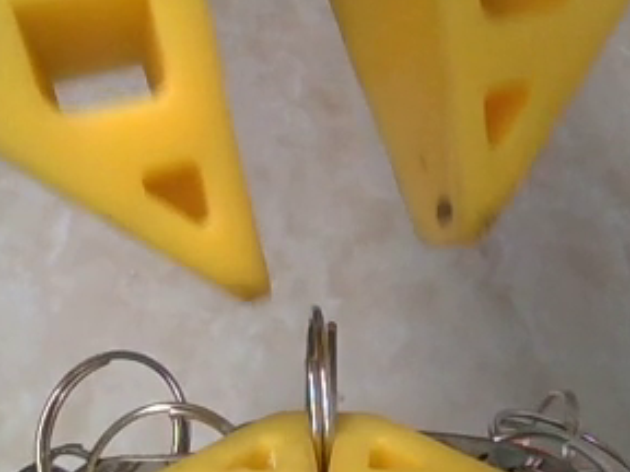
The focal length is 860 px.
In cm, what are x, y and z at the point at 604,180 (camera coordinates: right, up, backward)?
(15.9, 3.1, -47.1)

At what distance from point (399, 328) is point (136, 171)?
0.34 meters

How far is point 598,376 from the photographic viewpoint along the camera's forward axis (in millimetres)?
407

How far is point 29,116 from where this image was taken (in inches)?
2.79

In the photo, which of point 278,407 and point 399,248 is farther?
point 399,248

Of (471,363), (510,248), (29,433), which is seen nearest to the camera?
(29,433)

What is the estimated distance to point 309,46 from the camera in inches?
19.10

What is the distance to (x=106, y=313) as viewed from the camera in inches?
14.97

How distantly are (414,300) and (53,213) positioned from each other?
173 millimetres

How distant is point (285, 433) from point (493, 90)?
0.04 metres

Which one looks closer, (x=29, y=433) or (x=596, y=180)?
(x=29, y=433)

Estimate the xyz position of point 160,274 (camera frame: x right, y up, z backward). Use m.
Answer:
(-0.070, -0.017, -0.395)

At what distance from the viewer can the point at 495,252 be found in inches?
17.04

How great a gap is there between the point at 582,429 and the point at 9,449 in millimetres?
242

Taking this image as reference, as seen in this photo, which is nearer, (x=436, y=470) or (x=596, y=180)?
(x=436, y=470)

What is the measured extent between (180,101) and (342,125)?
38.9 cm

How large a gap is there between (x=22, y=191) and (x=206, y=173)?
1.155 feet

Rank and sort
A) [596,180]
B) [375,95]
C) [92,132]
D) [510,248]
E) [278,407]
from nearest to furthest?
1. [92,132]
2. [375,95]
3. [278,407]
4. [510,248]
5. [596,180]

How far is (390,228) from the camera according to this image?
1.410 ft

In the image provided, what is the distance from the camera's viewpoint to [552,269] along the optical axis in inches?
17.06

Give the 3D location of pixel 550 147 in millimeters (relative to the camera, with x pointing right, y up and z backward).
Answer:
(131, 50, -476)

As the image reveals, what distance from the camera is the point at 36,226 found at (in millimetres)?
396

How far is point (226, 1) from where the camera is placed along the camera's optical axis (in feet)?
1.62
